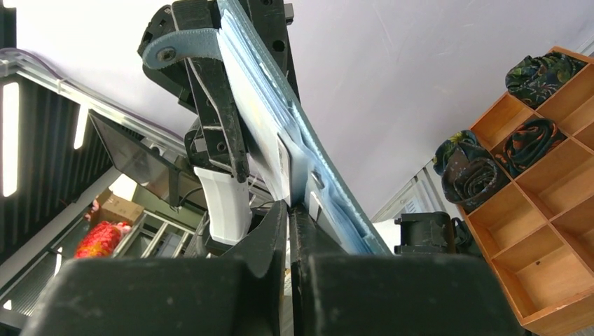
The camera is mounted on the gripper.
Input: how far sideways is the holder near (309,150) from the tool tip
Output: Right by 1 centimeter
Input: So if I just push forward from here, do I pass within 1 centimeter of the pale credit card near (284,164)? Answer yes or no.
Output: No
